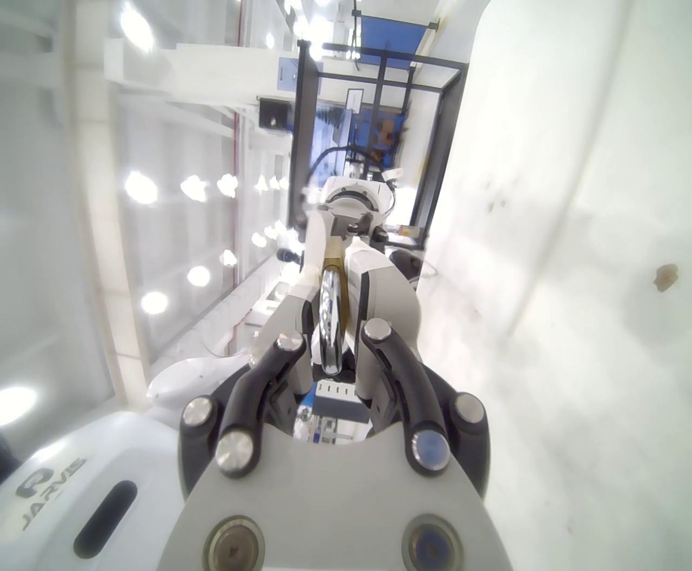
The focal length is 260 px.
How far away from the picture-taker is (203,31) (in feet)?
12.072

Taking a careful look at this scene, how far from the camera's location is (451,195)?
445mm

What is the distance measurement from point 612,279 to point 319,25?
17.350ft

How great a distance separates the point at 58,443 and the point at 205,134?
5228 millimetres

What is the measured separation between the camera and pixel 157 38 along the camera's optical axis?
3346mm

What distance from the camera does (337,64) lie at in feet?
11.345

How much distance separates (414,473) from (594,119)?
25.9 cm

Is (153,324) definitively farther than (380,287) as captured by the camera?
Yes

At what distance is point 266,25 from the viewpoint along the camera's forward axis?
12.701 feet

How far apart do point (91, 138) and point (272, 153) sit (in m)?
3.077

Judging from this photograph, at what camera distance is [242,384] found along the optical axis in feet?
0.231

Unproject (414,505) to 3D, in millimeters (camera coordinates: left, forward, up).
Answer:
(-16, 49, -46)

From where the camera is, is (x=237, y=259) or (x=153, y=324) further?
(x=237, y=259)

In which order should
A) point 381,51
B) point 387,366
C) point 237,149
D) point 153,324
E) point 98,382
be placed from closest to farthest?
point 387,366
point 381,51
point 98,382
point 153,324
point 237,149

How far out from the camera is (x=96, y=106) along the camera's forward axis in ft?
9.393

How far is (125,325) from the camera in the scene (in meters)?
3.278

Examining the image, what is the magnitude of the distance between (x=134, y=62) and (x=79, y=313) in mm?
3162

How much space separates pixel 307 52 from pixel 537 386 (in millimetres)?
1354

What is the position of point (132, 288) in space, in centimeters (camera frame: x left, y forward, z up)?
(264.7, 330.6, -19.1)

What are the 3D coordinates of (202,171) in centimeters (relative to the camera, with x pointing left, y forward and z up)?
(232.8, 445.0, 177.4)

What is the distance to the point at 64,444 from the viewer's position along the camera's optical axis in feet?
0.845

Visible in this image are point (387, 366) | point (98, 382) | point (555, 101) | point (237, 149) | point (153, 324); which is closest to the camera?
point (387, 366)

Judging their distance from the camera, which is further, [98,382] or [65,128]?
[98,382]
